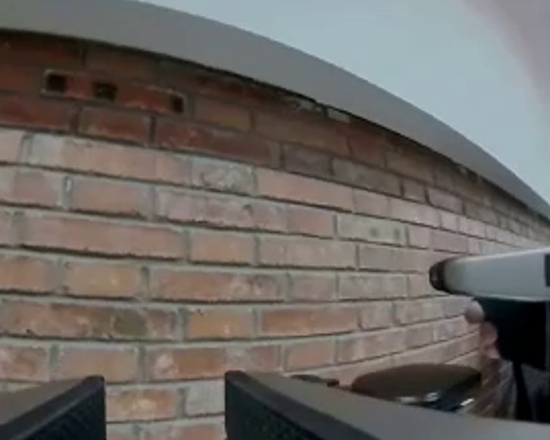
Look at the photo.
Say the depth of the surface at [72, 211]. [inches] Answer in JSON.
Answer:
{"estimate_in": 13.8}
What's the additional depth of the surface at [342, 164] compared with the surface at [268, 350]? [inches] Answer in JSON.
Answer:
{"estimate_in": 7.1}
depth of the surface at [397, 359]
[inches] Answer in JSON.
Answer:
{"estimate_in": 27.4}
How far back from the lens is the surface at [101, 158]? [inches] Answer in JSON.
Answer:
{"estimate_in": 15.1}
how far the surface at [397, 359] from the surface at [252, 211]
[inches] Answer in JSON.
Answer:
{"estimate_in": 19.4}
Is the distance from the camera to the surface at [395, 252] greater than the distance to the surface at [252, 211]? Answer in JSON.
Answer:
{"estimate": true}
